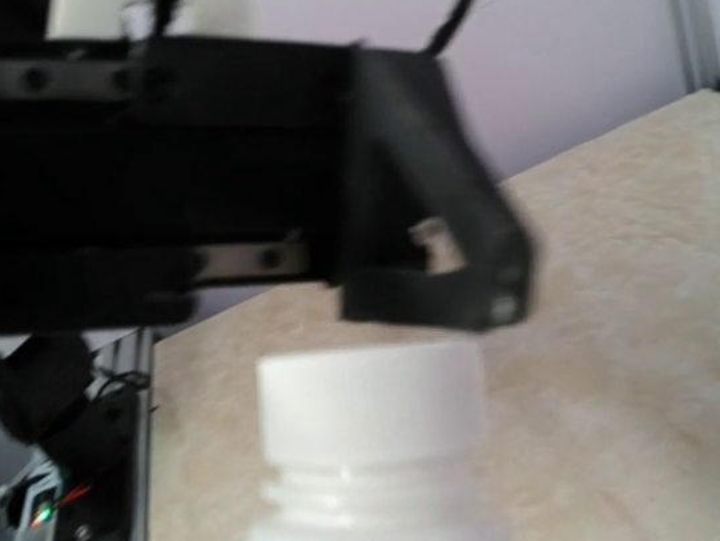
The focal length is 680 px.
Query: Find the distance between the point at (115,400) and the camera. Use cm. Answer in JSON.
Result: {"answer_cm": 63.1}
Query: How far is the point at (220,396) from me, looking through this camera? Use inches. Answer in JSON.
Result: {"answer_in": 23.4}
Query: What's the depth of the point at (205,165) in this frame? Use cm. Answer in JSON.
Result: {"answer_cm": 15.6}
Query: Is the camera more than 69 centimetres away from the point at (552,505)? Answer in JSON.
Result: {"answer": false}
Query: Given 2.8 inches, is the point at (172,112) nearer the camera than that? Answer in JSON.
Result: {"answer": false}
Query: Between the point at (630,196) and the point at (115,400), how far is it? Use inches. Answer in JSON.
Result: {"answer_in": 20.9}
